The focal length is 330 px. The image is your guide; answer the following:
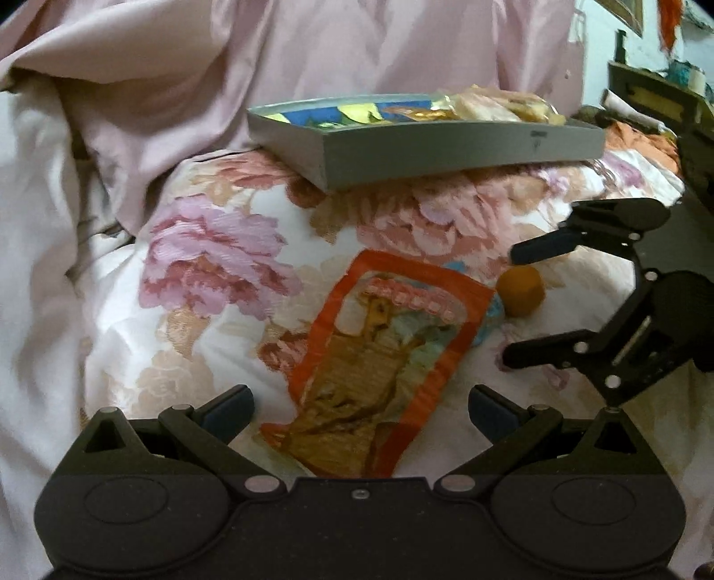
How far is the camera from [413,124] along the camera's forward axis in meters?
0.17

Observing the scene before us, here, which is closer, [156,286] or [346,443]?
[346,443]

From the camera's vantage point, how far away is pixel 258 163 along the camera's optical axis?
0.771 ft

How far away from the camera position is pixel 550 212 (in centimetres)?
28.9

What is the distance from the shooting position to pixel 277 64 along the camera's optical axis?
38.0cm

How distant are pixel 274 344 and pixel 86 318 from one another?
13.7 centimetres

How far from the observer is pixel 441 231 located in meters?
0.24

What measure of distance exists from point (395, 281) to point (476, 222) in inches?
4.98

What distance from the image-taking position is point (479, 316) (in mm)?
163

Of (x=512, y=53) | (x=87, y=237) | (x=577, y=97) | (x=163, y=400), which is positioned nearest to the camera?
(x=163, y=400)

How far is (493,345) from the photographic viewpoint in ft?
0.62

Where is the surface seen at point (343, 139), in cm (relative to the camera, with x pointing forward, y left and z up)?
(15.6, 0.9, 8.5)

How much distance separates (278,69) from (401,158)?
14.18 inches

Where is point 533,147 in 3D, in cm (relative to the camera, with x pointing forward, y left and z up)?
(22.2, -14.0, 12.8)

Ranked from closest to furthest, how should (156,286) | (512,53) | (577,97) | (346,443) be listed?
(346,443), (156,286), (512,53), (577,97)

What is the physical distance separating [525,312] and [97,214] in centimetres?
35.4

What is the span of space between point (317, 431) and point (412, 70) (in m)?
0.57

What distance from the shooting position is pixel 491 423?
0.370ft

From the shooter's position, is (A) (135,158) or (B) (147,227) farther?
(A) (135,158)

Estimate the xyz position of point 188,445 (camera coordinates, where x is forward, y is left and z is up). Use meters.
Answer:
(0.067, 0.041, -0.033)

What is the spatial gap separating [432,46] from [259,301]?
542mm

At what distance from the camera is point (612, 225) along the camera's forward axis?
0.17 meters

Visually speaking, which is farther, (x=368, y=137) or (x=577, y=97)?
(x=577, y=97)
